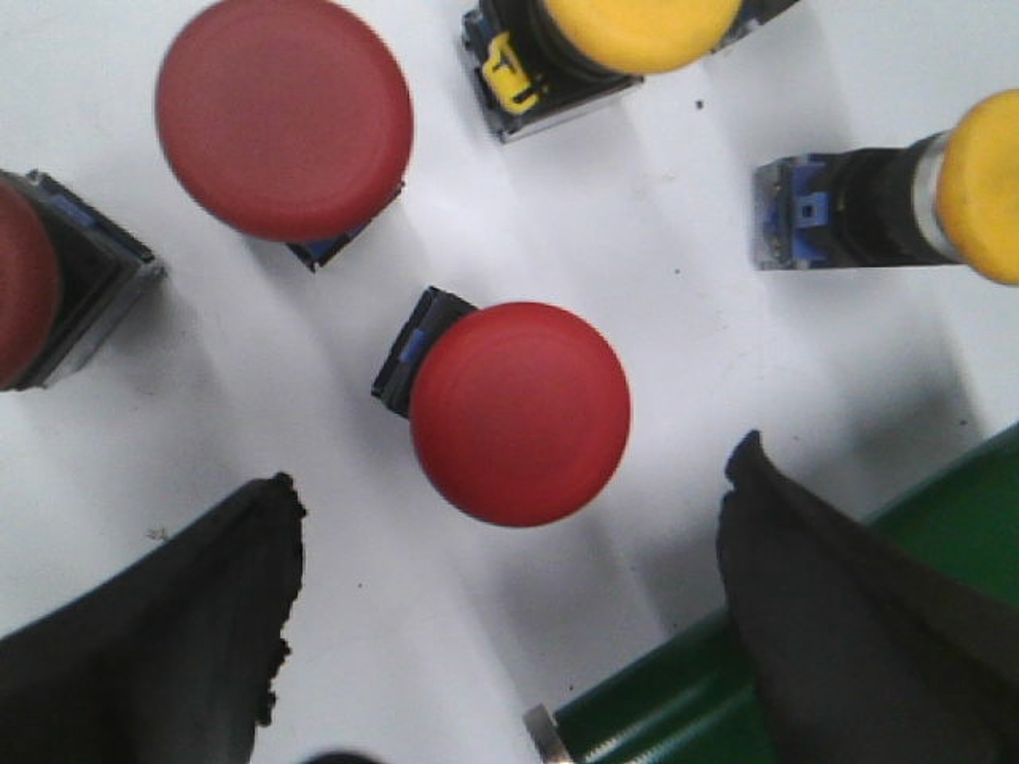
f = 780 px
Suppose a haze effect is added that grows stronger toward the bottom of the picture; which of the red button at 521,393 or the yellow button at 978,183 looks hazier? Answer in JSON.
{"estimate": "the red button"}
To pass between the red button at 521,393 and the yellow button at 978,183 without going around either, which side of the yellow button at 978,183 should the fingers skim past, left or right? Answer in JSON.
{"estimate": "left"}
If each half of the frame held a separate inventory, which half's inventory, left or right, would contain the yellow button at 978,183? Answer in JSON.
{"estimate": "right"}
